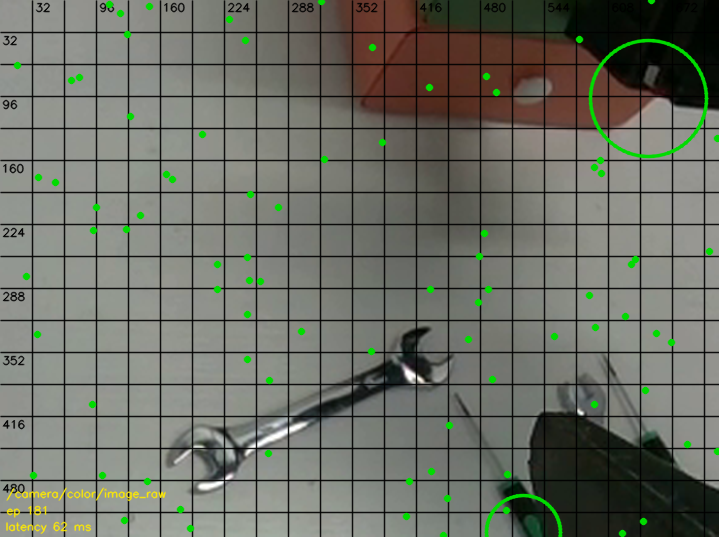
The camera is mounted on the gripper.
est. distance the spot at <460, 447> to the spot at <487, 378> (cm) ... 4.2
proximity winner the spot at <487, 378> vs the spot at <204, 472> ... spot at <204, 472>
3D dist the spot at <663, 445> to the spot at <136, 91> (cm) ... 32.9
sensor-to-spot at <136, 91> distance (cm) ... 47.5
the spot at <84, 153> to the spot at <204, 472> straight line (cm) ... 16.1
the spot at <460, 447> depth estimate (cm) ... 46.6
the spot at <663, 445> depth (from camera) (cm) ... 51.6
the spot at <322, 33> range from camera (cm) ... 54.4
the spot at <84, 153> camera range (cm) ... 44.8
